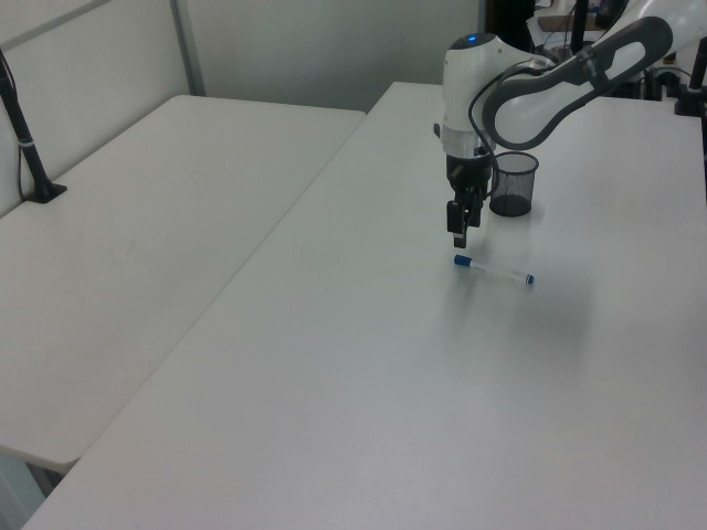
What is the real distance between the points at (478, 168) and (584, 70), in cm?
25.2
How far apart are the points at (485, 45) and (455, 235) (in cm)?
32.1
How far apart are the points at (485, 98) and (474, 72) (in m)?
0.05
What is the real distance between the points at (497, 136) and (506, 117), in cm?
3.5
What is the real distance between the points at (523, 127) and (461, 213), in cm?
21.5
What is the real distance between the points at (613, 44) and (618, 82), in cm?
4.9
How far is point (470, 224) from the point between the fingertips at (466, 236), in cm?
3.7
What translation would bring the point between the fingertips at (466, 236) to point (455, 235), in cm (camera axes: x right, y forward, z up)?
-2.7, -5.1, 0.0
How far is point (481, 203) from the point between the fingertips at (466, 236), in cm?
6.4
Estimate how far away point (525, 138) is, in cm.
93.0
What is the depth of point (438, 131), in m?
1.13
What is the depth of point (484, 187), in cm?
119.5
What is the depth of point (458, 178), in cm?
110.1
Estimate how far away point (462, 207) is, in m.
1.10
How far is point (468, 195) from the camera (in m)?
1.12
